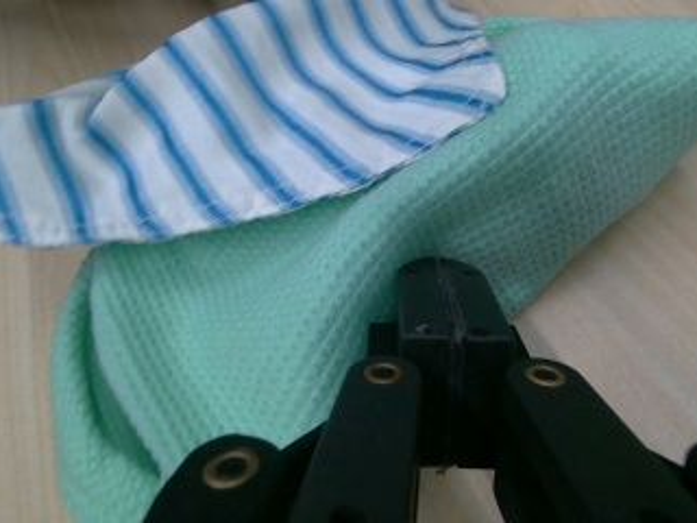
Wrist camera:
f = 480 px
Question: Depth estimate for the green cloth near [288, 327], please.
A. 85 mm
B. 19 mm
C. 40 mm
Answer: A

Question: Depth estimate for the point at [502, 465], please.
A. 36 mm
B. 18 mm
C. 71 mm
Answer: C

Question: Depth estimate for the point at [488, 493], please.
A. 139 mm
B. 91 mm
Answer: B

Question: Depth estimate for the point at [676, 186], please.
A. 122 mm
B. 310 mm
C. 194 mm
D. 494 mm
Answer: A

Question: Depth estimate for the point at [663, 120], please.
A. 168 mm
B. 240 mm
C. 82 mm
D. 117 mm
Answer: C

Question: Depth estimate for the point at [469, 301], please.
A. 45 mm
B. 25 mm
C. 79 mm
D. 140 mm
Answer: C

